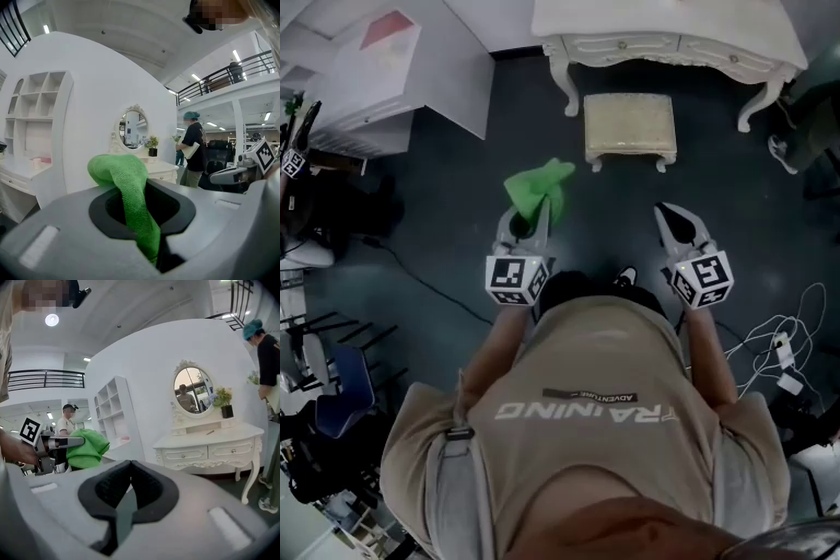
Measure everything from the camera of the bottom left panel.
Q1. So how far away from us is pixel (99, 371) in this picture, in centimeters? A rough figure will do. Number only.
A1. 205

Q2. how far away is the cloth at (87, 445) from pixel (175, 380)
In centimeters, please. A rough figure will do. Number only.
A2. 119

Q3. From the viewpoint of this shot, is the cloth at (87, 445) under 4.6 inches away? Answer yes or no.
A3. no

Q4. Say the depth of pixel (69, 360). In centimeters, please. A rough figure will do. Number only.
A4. 287

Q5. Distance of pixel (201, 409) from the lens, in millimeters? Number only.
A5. 899

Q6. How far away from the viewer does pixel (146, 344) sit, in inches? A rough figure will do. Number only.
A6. 45

